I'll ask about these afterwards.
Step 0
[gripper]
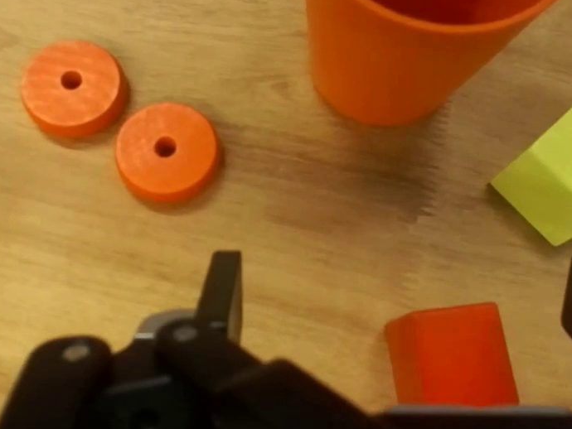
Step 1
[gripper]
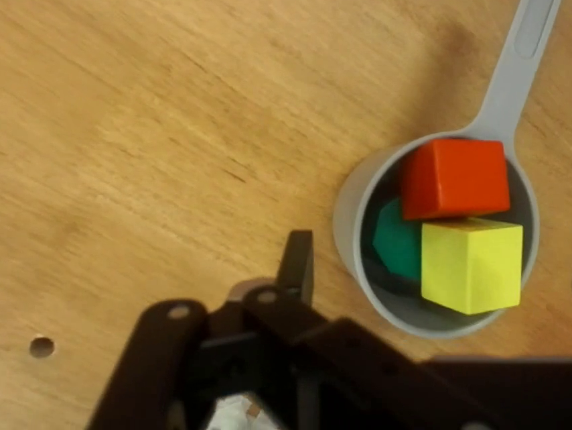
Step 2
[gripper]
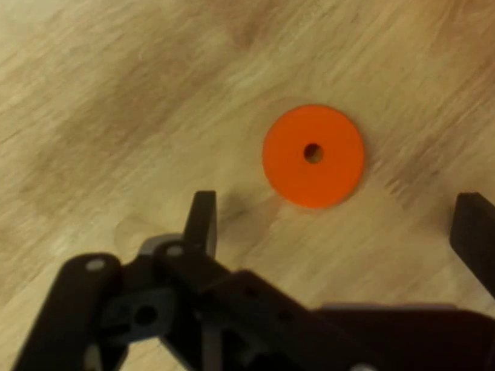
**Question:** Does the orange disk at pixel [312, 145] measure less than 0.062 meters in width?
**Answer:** Yep.

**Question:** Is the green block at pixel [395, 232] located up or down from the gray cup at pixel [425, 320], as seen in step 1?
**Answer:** Up.

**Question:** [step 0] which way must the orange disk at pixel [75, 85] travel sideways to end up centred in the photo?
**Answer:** Right.

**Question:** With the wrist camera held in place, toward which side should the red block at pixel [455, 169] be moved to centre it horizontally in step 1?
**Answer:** Left.

